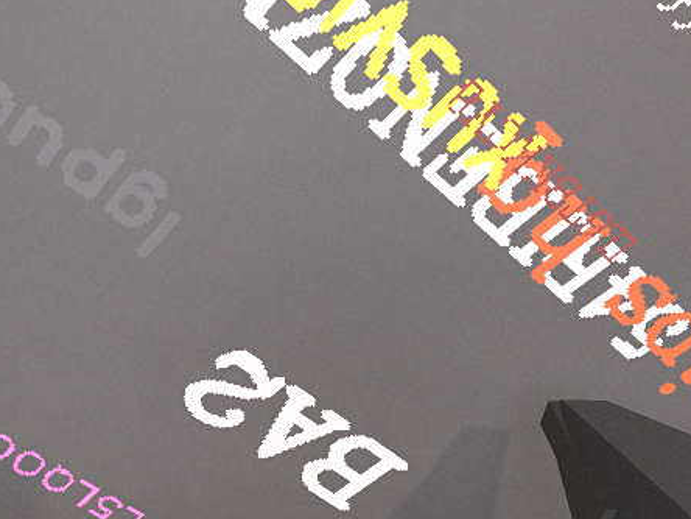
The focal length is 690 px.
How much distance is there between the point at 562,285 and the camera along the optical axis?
0.327 feet

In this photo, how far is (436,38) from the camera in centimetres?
8.1

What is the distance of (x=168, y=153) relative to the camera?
3.31 inches

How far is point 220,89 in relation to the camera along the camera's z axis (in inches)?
3.19

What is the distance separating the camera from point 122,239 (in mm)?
89

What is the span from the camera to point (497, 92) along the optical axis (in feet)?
0.280

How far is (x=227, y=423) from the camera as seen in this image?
10.7 cm

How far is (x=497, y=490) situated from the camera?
0.119 metres
